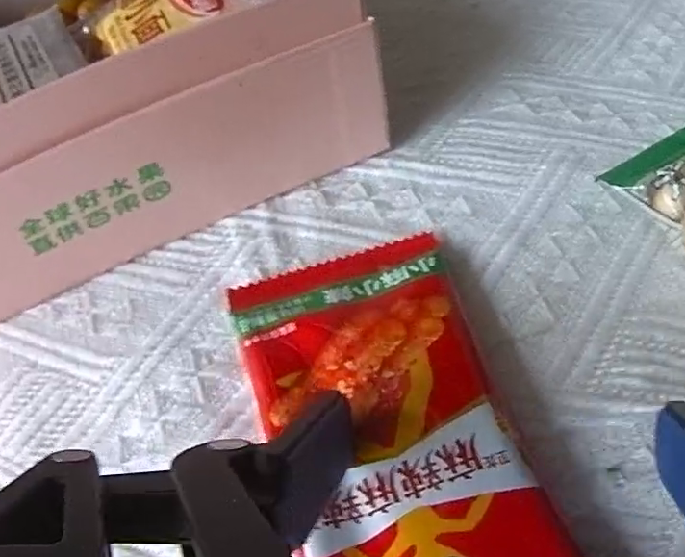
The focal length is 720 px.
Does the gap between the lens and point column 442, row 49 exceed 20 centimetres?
Yes.
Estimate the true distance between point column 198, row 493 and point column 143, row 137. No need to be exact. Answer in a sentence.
The segment joining point column 198, row 493 and point column 143, row 137 has a length of 14 centimetres.
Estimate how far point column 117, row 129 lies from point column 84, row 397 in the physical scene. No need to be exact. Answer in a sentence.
A string stretched from point column 84, row 397 to point column 117, row 129 would measure 8 centimetres.
